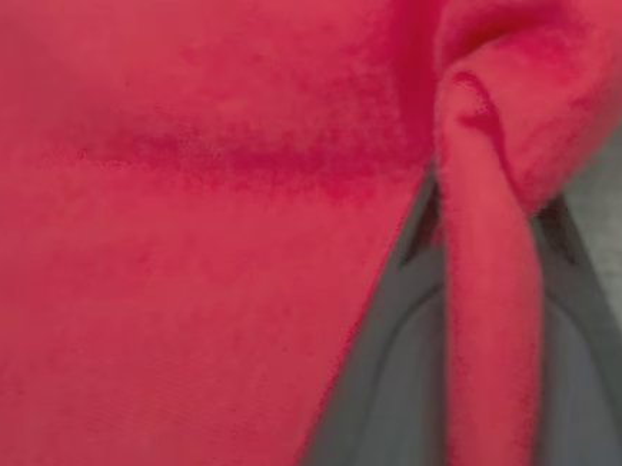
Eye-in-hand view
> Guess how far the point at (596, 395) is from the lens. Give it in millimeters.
The camera is 64 mm from the point at (596, 395).
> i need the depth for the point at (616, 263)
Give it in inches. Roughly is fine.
Estimated at 4 in.
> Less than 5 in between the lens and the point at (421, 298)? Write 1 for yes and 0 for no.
1
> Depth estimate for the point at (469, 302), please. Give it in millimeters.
The depth is 74 mm.
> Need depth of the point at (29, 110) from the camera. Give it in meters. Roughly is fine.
Around 0.14 m.
